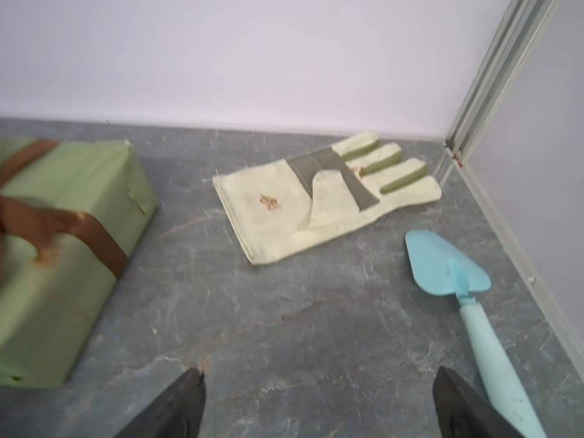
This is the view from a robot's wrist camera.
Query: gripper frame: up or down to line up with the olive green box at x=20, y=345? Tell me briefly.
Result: You'd move down.
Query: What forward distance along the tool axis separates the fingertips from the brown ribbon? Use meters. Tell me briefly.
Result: The brown ribbon: 0.095 meters.
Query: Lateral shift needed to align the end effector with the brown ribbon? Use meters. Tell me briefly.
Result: It's 0.206 meters left.
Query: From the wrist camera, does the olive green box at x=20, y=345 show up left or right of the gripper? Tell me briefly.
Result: Left for the olive green box.
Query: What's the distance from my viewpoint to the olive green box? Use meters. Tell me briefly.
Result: Its depth is about 0.150 meters.
